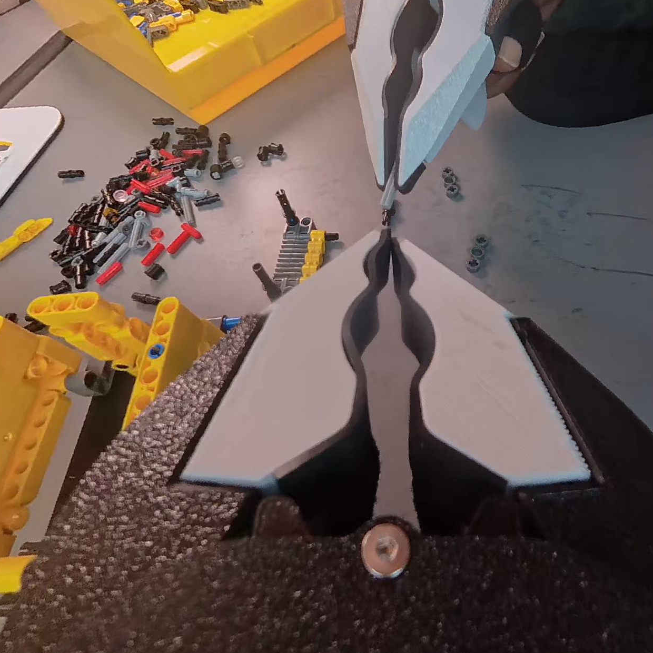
**Report the depth value at pixel x=247, y=129. Report lengths in m. Reply in plain English.**
Close to 0.314 m.

**Estimate the camera's range to the grey table at x=604, y=202. Report lengths in m. Reply in plain English.**
It's about 0.209 m away.

**Depth check: which is nearer the camera, pixel x=586, y=476 or pixel x=470, y=92? Reply in plain English.**
Pixel x=586, y=476 is closer to the camera.

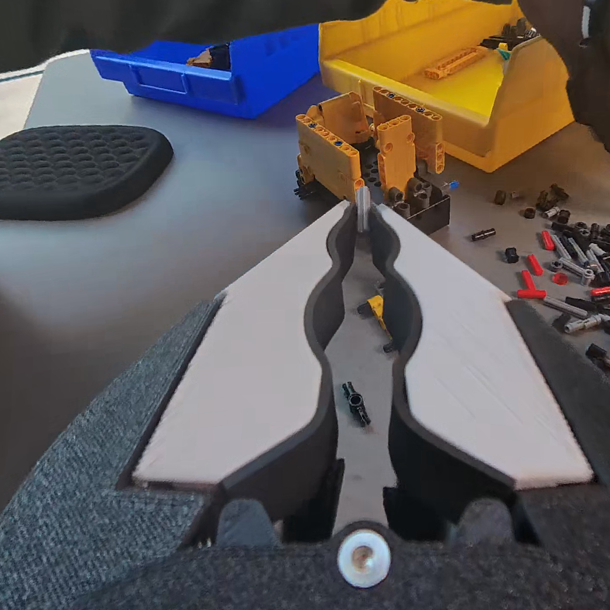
**Report the depth value at pixel x=184, y=604. Report lengths in m. Reply in plain English.**
Close to 0.054 m.

**Estimate the camera's range to pixel x=435, y=92. Report lengths in m. Reply in plain English.**
It's about 0.450 m away.

**Depth check: which is nearer the camera, pixel x=45, y=140 or pixel x=32, y=76? Reply in plain English.**
Pixel x=45, y=140 is closer to the camera.

